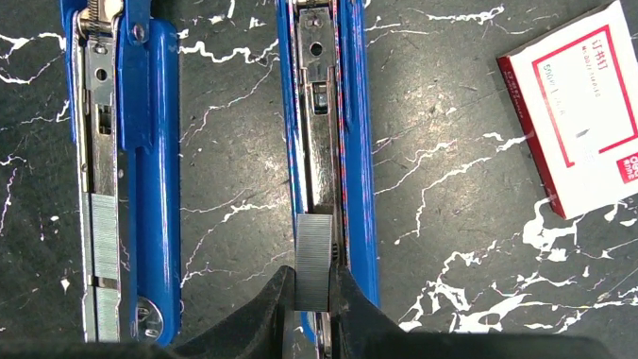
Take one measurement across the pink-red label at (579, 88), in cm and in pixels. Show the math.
True size: about 6.9 cm
Edges: (557, 27), (621, 200)
Size in pixels = sqrt((621 - 557)^2 + (200 - 27)^2) = 184 px
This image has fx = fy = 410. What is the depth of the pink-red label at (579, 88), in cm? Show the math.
Distance = focal length * true size / size in pixels = 410 * 6.9 / 184 = 15.4 cm
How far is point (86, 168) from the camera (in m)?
0.154
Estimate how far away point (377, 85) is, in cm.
16.1
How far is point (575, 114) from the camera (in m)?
0.148
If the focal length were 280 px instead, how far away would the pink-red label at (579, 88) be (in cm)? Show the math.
Distance = focal length * true size / size in pixels = 280 * 6.9 / 184 = 10.5 cm
